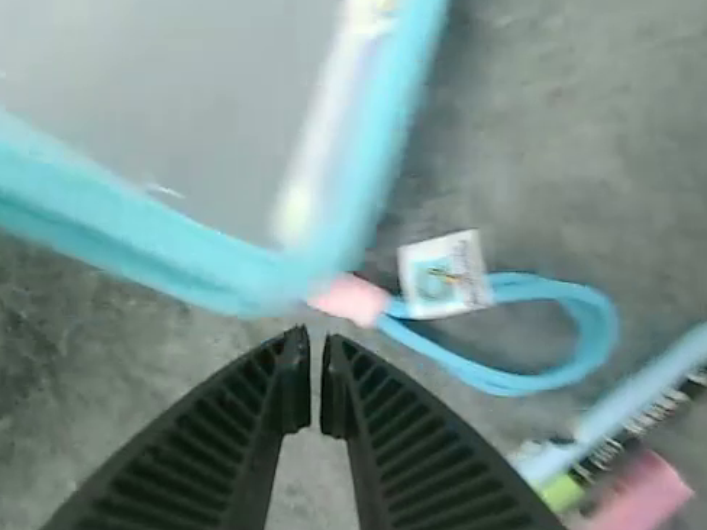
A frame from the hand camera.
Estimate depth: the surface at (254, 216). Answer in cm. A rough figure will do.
23 centimetres, roughly.
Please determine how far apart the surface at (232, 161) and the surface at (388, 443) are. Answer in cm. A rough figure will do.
Roughly 15 centimetres in a straight line.
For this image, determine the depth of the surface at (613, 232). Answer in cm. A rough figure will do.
The depth is 24 centimetres.
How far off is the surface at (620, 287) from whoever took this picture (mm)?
It's about 241 millimetres away.
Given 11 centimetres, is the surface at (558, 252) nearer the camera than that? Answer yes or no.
No.
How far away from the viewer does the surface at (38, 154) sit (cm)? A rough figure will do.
Close to 17 centimetres.
